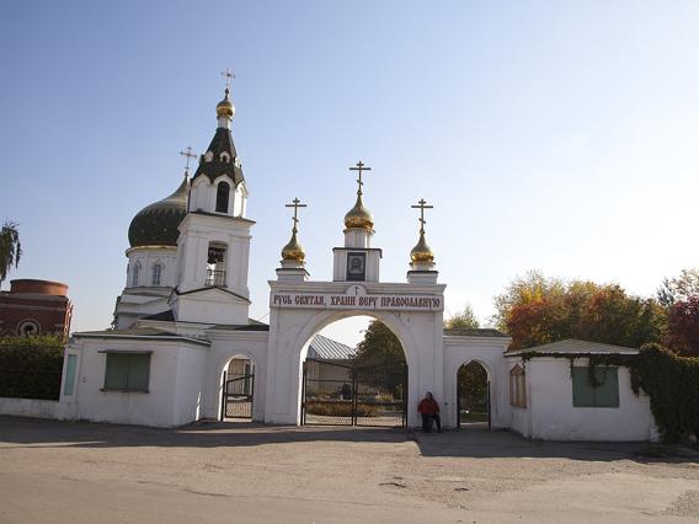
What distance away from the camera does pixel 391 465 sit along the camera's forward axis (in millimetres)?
13040

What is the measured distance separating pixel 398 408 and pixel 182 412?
1638 centimetres

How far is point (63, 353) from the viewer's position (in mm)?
21666

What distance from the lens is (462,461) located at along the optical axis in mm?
13818

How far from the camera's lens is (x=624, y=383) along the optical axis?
1877 centimetres

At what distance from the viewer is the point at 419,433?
20171 millimetres

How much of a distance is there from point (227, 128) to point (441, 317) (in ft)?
49.0

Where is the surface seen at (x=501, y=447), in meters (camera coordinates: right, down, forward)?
(4.22, 5.14, 16.81)

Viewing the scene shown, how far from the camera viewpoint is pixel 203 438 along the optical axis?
17248 millimetres

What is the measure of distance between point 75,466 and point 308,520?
595cm

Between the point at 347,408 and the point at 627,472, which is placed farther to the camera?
the point at 347,408

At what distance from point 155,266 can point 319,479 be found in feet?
109

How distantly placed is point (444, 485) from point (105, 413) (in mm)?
13558

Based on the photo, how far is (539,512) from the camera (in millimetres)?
8801

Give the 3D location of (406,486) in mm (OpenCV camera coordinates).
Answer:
(1007, 3954, 10680)

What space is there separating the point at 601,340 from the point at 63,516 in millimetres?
29209

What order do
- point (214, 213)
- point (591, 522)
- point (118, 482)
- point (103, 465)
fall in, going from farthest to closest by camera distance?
point (214, 213), point (103, 465), point (118, 482), point (591, 522)

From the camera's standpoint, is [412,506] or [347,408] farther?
[347,408]

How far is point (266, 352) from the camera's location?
75.4 feet

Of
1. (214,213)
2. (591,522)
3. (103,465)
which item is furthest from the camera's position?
(214,213)

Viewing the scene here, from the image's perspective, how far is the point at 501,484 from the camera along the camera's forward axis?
11043 mm

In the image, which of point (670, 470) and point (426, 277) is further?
point (426, 277)

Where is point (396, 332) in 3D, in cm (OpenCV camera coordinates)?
(177, 264, 2266)
